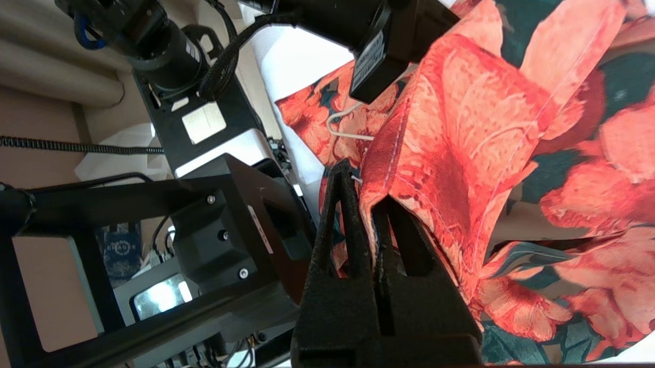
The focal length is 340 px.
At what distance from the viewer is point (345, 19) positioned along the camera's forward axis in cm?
22.5

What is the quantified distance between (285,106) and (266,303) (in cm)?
32.4

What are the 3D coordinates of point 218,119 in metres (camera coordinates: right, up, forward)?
(-0.176, 0.104, 0.551)

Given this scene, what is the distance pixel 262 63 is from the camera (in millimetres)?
565

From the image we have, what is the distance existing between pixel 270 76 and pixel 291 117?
10.2cm

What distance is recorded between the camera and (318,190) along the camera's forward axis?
1.683 feet

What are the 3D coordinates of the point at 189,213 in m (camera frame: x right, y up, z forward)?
(-0.101, -0.022, 0.250)

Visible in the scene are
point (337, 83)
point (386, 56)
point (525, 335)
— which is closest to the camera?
point (386, 56)

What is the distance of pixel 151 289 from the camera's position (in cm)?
45.3

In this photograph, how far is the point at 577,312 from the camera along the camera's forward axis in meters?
0.352

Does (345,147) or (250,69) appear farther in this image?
(250,69)

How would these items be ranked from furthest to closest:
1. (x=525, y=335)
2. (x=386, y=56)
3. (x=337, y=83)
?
(x=337, y=83)
(x=525, y=335)
(x=386, y=56)

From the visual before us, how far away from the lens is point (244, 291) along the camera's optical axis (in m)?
0.230

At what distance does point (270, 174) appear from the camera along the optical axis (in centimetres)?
52.2

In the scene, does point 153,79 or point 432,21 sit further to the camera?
point 153,79

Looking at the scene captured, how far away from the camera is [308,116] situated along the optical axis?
0.485 m

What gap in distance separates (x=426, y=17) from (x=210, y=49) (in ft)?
1.638

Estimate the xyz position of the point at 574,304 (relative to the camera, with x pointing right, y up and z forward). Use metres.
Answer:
(0.264, -0.129, 0.355)

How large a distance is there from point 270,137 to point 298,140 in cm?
5.5

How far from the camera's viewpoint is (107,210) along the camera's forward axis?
0.666 ft

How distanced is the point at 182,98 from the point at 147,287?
0.305 metres

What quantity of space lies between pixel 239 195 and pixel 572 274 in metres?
0.354

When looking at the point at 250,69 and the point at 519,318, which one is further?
the point at 250,69
